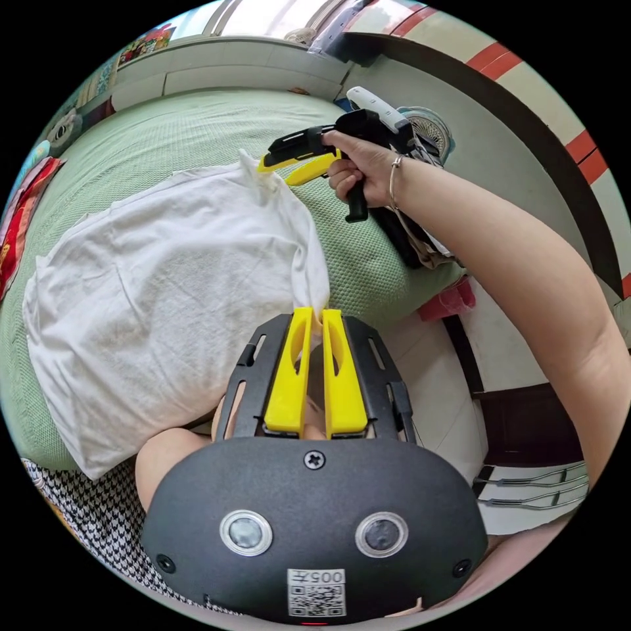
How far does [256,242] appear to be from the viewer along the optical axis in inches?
9.29

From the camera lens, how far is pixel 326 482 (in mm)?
41

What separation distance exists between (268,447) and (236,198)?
1.107 feet

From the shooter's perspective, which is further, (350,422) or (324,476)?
(350,422)

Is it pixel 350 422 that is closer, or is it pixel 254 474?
pixel 254 474

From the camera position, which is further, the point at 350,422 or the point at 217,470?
the point at 350,422

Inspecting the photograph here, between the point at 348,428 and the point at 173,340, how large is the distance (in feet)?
0.749

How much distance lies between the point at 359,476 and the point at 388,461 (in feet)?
0.033

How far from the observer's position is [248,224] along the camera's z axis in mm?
243

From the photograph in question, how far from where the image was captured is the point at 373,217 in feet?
1.099

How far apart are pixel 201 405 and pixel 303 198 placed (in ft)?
1.182

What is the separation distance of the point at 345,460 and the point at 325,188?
0.391 meters

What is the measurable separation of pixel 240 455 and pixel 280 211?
0.998 ft

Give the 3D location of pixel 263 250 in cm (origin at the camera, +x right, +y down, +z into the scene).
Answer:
(-7.8, -9.5, 23.9)

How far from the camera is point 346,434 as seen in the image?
0.063 meters

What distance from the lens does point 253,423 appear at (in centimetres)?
6.1

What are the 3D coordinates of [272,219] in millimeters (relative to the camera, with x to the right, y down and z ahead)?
(-74, -155, 257)

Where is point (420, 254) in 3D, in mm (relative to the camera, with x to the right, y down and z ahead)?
(198, -128, 319)

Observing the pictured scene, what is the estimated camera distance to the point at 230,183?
0.248m

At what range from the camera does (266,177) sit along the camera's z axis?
25.6cm

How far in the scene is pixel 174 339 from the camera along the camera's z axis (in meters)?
0.186
